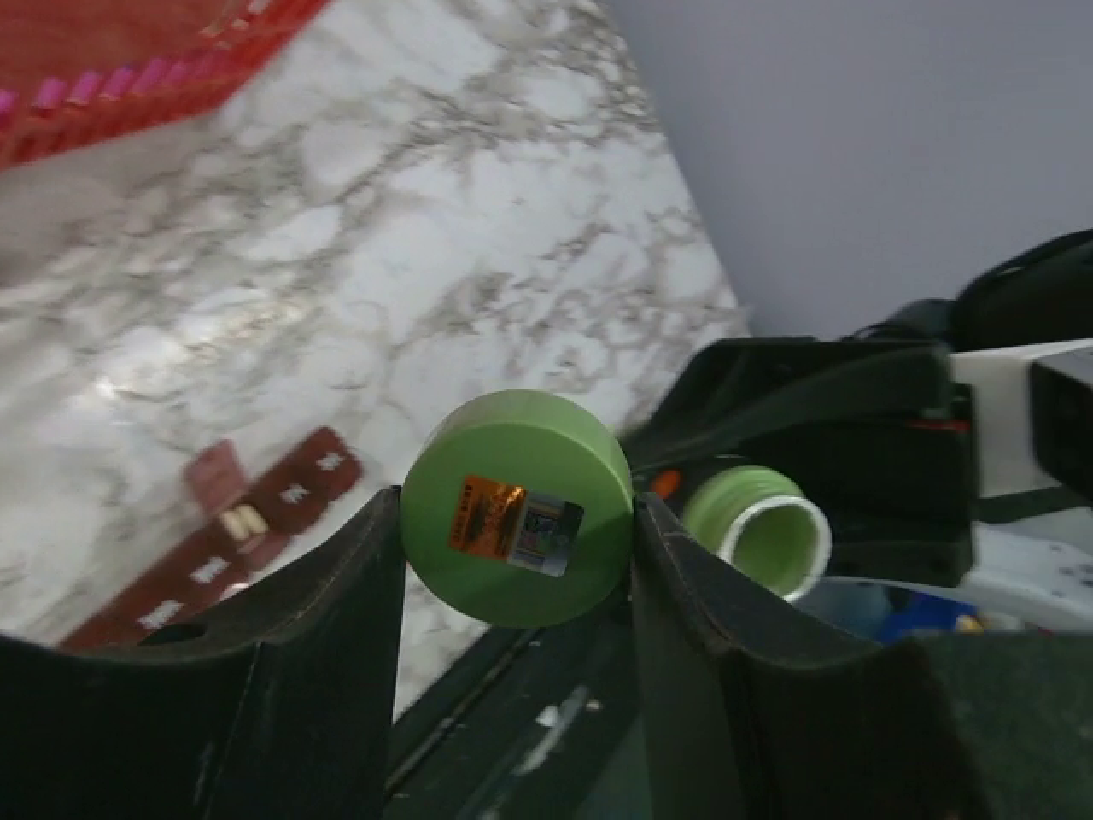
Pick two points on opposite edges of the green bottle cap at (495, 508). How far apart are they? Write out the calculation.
Actual size ≈ 4.6 cm
Opposite edges: (402, 508), (631, 508)
Apparent size = 631 - 402 = 229 px
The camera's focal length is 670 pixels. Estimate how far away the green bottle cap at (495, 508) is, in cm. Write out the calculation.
Distance = focal length · actual size / apparent size = 670 · 4.6 / 229 = 13.5 cm
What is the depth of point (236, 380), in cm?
38.3
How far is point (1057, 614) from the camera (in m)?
0.461
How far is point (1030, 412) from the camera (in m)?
0.231
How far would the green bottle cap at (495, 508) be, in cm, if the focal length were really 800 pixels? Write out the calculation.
Distance = focal length · actual size / apparent size = 800 · 4.6 / 229 = 16.1 cm
